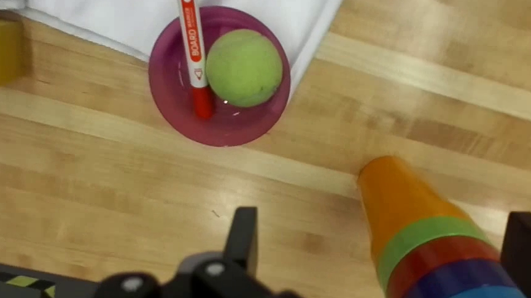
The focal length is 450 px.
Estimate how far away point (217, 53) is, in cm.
36.3
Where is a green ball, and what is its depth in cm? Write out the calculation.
Pixel: (244, 68)
Endpoints: (244, 29), (244, 106)
Apparent span = 106 - 29 = 77 px
True span: about 6.2 cm
Depth = focal length * true span / apparent span = 450 * 6.2 / 77 = 36.2 cm
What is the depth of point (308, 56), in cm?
41.5
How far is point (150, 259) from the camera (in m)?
0.493
